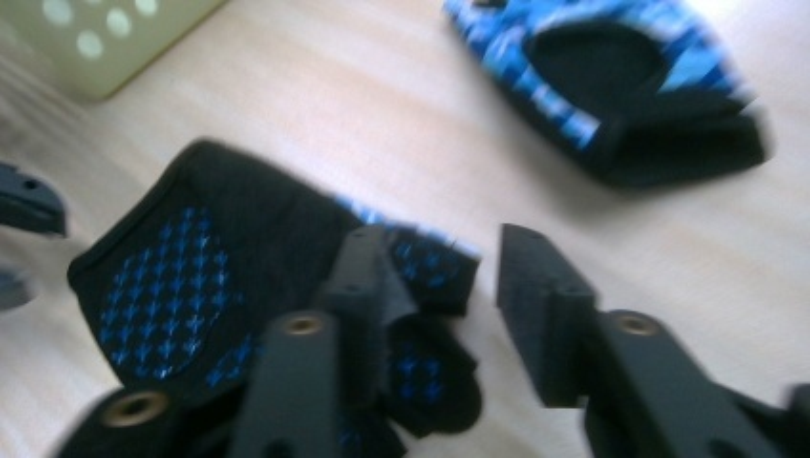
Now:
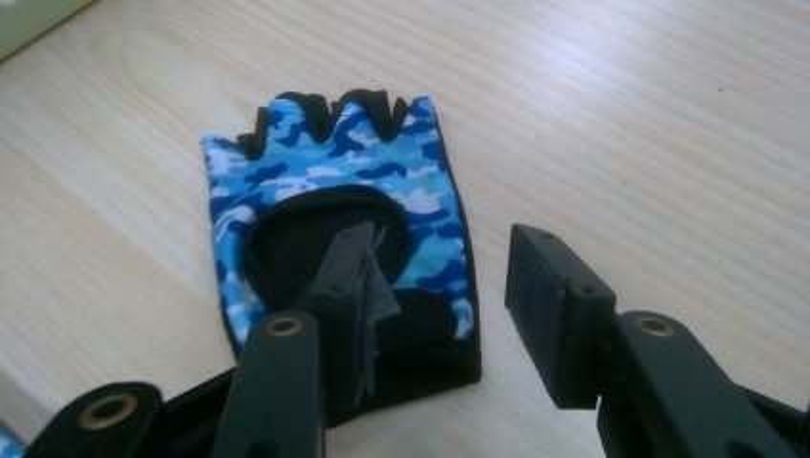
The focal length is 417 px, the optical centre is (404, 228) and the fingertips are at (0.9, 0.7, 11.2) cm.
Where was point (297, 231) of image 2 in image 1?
[562, 51]
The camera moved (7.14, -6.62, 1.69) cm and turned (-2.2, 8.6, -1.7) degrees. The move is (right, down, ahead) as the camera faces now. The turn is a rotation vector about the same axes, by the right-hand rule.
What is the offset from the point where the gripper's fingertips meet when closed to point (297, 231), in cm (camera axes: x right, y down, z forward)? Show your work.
Same point in image 1: (562, 51)
Lens distortion: small
Without the rotation = (562, 51) rotated by (2.2, -8.6, 1.7) degrees = (501, 44)
Parallax in x = 501 - 297 = 204 px
Pixels from centre = 501 - 404 = 97 px
Depth = (focal length * move right - pixels from centre * move ahead) / parallax = (417 * 7.14 - 97 * 1.69) / 204 = (2977.38 - 163.93) / 204 = 2813.45 / 204 = 13.8 cm
Right of the camera = (x - centre x) * depth / focal length = (297 - 404) * 13.8 / 417 = -3.5 cm
Down from the camera = (y - centre y) * depth / focal length = (231 - 228) * 13.8 / 417 = 0.1 cm
Offset = (right, down, depth) - fingertips = (-3.5, 0.1, 13.8) - (0.9, 0.7, 11.2) = (-4.4, -0.6, 2.6) cm
Is that point where the fingertips would close? no
